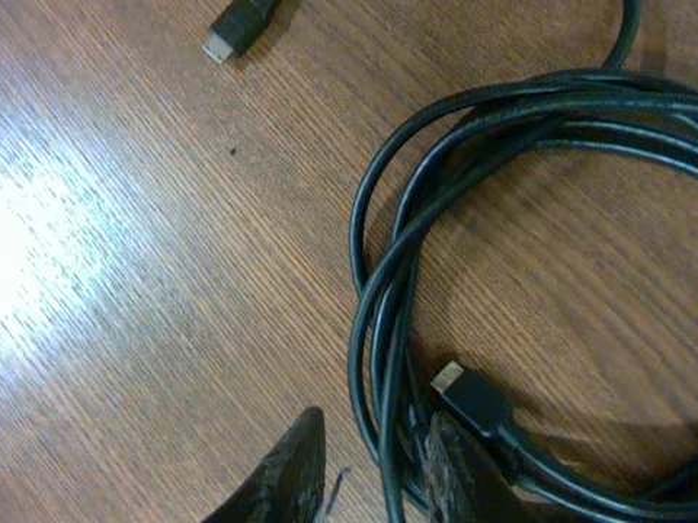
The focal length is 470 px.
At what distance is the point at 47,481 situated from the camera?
19.5 cm

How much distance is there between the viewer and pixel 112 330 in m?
0.197

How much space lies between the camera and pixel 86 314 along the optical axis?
19.9 cm

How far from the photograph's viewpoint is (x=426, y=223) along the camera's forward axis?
162 mm

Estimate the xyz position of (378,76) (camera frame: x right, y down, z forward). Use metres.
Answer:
(0.012, -0.074, 0.188)

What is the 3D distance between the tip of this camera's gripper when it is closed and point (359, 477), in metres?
0.090

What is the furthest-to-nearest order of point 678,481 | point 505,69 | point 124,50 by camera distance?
point 124,50
point 505,69
point 678,481

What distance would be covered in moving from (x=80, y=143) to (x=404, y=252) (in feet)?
0.490

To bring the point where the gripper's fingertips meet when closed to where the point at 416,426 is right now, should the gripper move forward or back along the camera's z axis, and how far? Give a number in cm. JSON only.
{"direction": "forward", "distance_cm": 6.9}

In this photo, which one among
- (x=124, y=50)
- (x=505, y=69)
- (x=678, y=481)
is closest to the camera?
(x=678, y=481)

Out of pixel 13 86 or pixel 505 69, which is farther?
pixel 13 86

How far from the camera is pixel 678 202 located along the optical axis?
16.2cm

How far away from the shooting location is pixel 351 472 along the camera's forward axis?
173 millimetres

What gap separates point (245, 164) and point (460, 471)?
15.6cm

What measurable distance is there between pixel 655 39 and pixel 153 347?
0.228 metres

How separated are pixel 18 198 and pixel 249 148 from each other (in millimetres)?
105

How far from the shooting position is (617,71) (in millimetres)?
150

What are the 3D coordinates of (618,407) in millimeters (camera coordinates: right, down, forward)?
(95, 51, 159)

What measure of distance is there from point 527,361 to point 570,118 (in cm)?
8.8

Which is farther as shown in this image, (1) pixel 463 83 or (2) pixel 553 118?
(1) pixel 463 83

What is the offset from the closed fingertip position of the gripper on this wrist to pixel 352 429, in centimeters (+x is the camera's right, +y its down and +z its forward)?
(-0.4, 2.8, 8.0)

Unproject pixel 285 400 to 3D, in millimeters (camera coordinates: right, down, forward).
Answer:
(-23, 53, 181)

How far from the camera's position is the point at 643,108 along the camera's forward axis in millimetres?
140

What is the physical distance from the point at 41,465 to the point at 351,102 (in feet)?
0.629

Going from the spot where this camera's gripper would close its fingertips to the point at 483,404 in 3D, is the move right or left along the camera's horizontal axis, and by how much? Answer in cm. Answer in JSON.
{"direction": "right", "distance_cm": 4.0}

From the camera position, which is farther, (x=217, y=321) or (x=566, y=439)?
(x=217, y=321)

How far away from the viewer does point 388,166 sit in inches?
7.21
